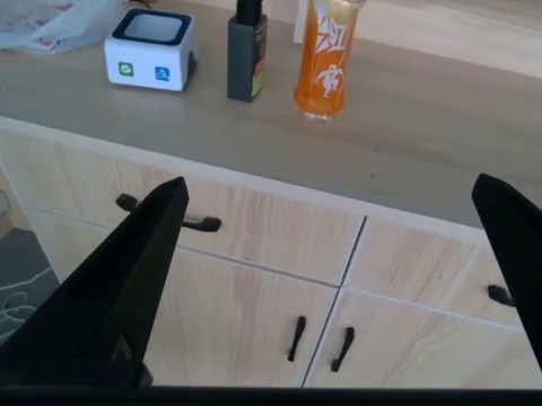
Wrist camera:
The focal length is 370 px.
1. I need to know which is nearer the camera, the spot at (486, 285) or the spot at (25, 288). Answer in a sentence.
I'd say the spot at (486, 285).
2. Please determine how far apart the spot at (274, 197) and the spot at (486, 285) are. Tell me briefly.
27.0cm or so.
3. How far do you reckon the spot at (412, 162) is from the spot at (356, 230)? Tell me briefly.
About 11.8cm, straight-line.
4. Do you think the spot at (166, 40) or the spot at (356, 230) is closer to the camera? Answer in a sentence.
The spot at (356, 230) is nearer the lens.
